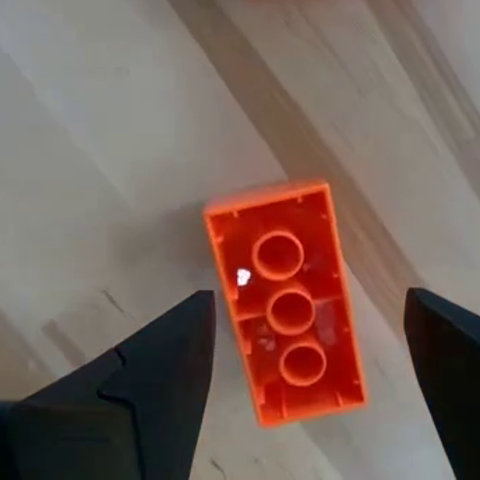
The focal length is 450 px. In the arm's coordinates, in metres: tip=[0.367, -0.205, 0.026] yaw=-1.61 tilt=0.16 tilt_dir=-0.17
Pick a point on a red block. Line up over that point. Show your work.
Red block: at (271, 223)
Going straight down, the gripper lands at: (312, 292)
Error right in the image: about -0.011 m
Error up in the image: about 0.018 m
Image right, in the arm's axes = (cos(yaw), sin(yaw)) = (cos(-1.61), sin(-1.61)) = (-0.039, -0.999)
Image up, in the arm's axes = (-sin(yaw), cos(yaw)) = (0.999, -0.039)
Move = error right * image right + error up * image up = -0.011 * (-0.039, -0.999) + 0.018 * (0.999, -0.039) = (0.018, 0.010) m
Goal = tip + move = (0.367, -0.205) + (0.018, 0.010) = (0.385, -0.195) m
Length of the move = sqrt(0.018^2 + 0.010^2) = 0.021 m
Already lined up (within 0.02 m)? 0.021 >= 0.02, so no
